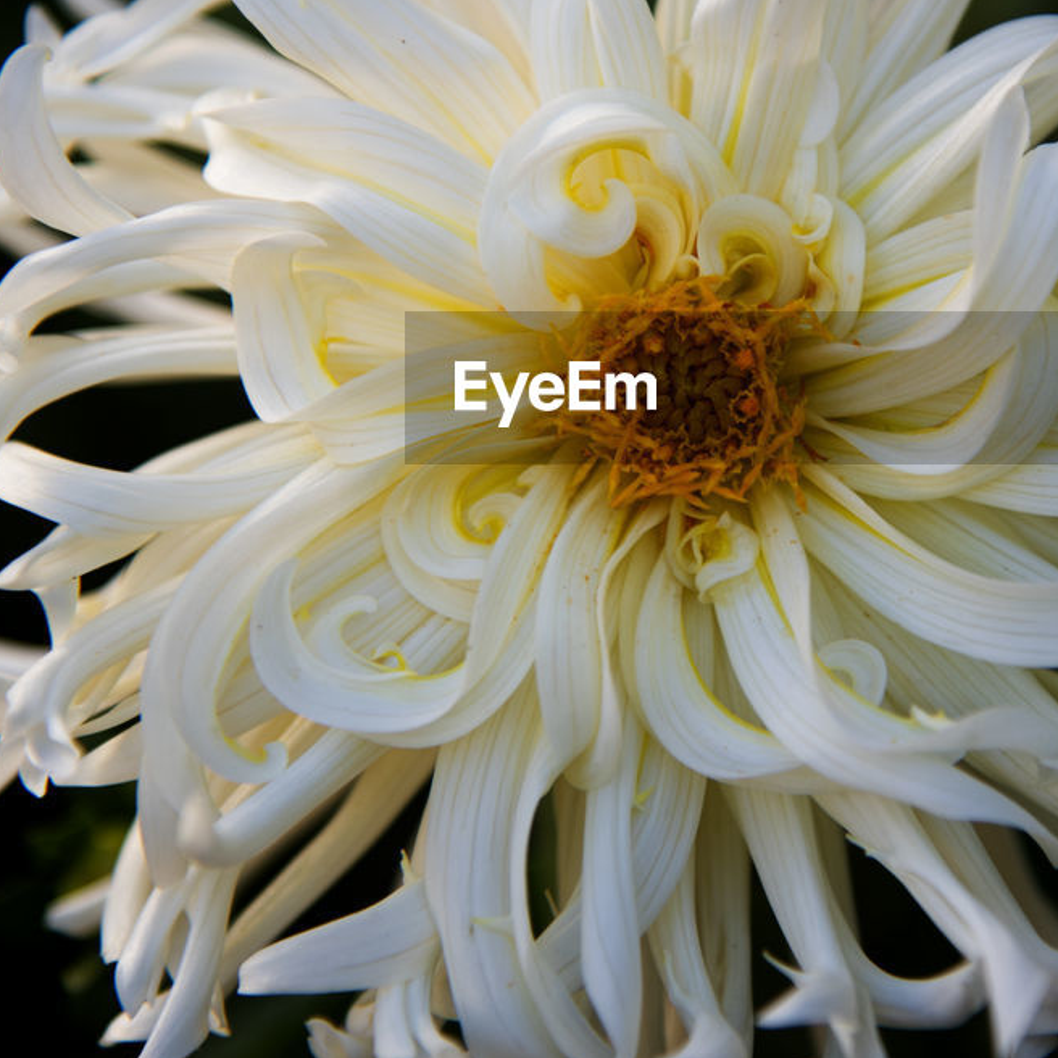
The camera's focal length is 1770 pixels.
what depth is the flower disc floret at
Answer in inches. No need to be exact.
5 inches, roughly.
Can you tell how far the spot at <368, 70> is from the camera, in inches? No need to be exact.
5 inches from the camera.
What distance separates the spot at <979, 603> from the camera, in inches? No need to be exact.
I'd estimate 5 inches.
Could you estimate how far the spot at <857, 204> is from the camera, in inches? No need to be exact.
Maybe 5 inches.
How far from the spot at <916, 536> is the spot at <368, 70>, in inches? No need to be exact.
Around 2 inches.
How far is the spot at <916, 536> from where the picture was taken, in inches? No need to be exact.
Somewhere near 5 inches.
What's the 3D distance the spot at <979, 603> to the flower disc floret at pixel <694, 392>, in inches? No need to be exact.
Just about 1 inch.
